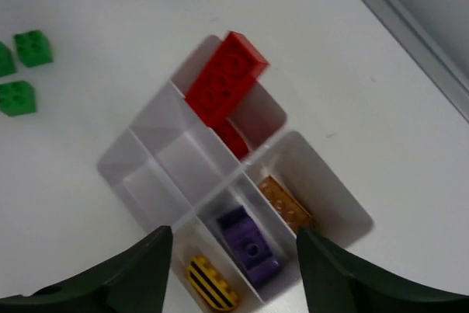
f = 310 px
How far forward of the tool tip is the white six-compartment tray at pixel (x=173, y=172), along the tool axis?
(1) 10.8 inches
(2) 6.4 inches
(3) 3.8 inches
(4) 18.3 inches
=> 2
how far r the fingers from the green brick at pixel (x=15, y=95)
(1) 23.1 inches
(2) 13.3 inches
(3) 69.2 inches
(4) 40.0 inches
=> 2
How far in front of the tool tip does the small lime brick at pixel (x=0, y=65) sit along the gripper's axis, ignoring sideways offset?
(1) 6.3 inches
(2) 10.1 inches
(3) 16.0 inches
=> 2
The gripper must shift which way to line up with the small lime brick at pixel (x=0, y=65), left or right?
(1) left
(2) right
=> 1
